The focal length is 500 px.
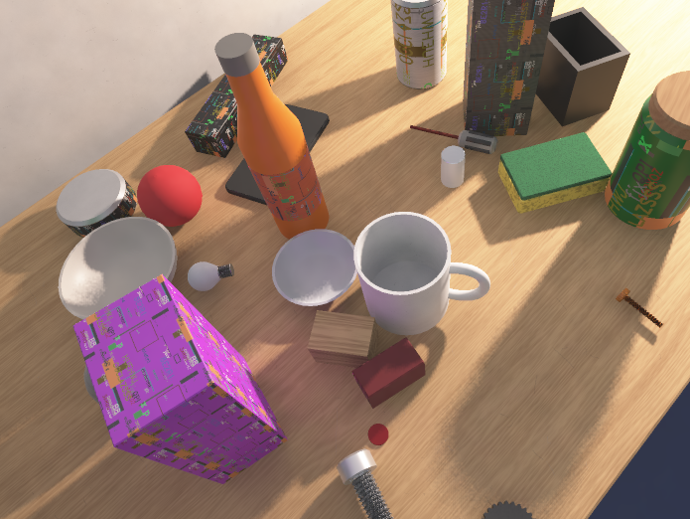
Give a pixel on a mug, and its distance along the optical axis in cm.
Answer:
(408,266), 52.4 cm

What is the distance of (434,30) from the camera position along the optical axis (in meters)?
0.586

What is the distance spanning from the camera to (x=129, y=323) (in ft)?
1.114

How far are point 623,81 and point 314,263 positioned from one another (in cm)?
44.9

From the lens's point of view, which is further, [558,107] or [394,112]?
[394,112]

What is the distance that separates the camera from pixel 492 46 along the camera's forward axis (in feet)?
1.621

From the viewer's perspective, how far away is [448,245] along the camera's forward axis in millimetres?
432

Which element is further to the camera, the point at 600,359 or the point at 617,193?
the point at 617,193

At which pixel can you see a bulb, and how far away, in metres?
[207,274], 0.531 metres

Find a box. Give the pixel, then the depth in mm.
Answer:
(505, 42), 489 mm

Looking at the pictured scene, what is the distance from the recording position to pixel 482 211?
549mm

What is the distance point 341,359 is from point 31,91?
0.490 metres

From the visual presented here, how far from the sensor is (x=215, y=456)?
0.393 meters

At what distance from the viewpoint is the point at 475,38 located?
0.489 metres

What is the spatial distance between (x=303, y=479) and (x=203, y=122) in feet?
1.429

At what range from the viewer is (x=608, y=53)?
0.550 metres

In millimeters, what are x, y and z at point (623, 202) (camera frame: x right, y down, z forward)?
(279, -57, 491)

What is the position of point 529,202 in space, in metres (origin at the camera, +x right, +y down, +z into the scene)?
(0.195, -0.060, 0.522)

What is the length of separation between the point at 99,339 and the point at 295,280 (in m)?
0.229
